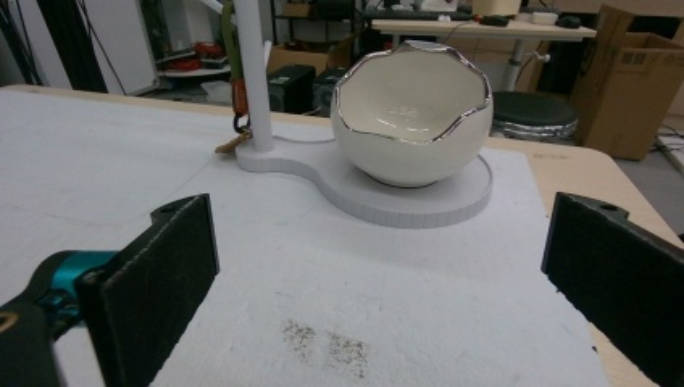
**Question:** How much is the width of the white eggshell-shaped bowl at pixel column 412, row 113?
(A) 12.6 cm
(B) 6.4 cm
(C) 49.4 cm
(D) 24.9 cm
**Answer:** A

**Question:** What is the depth value of the white eggshell-shaped bowl at pixel column 412, row 113?
(A) 57.3 cm
(B) 32.5 cm
**Answer:** B

